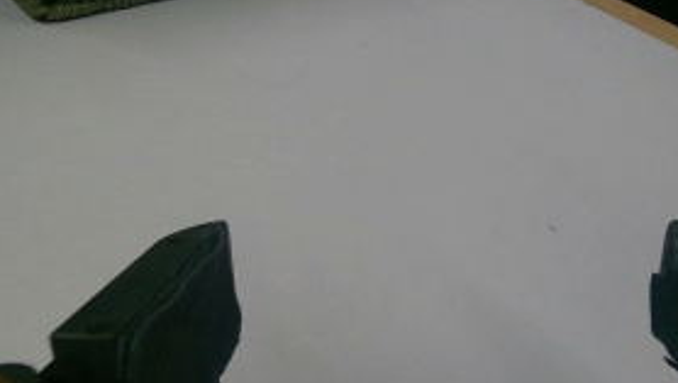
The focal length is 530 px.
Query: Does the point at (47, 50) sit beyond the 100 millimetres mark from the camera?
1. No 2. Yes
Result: 2
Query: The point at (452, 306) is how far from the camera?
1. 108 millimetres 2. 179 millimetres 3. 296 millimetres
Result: 2
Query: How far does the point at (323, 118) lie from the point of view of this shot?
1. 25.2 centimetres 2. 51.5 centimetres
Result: 1
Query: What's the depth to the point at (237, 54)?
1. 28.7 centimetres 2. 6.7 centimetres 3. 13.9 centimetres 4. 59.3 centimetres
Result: 1
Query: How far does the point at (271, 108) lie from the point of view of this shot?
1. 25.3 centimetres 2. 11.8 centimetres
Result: 1
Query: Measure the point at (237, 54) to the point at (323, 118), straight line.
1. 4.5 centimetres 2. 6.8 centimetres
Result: 2
